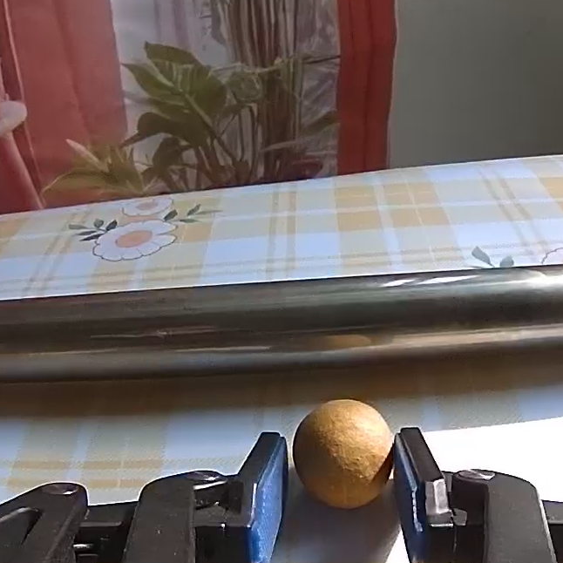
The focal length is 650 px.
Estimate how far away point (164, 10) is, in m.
0.64
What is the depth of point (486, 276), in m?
0.20
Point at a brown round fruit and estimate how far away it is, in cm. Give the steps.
Pixel: (342, 444)
Edge pixels: (337, 507), (346, 399)
Size in the image = √((346 − 337)² + (507 − 399)²) = 108 px
Real size ≈ 2.4 cm
Distance = focal length × real size ÷ size in the image = 650 × 2.4 ÷ 108 = 14.4 cm
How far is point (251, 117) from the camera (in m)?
0.77
